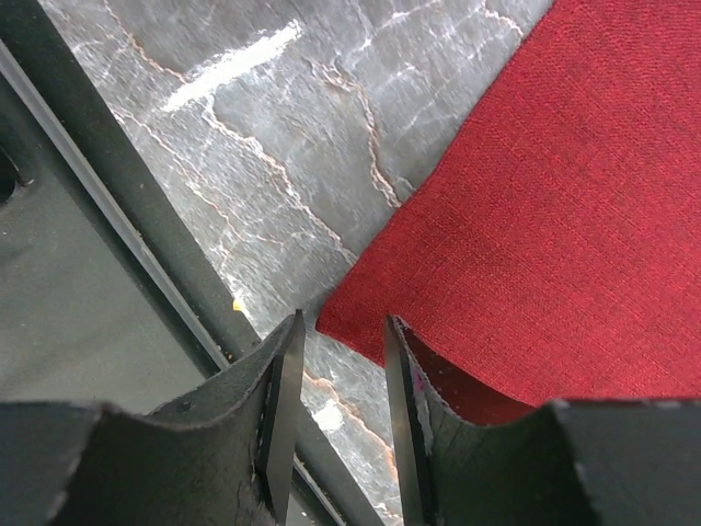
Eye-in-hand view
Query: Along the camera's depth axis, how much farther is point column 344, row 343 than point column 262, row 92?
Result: Roughly 2.8 cm farther from the camera.
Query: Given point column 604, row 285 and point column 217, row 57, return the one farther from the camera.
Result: Point column 604, row 285 is deeper.
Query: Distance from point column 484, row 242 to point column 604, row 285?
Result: Around 5.2 cm.
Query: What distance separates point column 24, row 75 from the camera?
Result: It's 12.2 cm away.
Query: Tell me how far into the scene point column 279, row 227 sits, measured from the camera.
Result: That's 14.3 cm.
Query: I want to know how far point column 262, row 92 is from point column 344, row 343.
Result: 8.9 cm
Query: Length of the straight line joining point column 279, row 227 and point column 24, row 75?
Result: Roughly 8.5 cm.
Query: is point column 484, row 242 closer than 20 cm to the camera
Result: yes
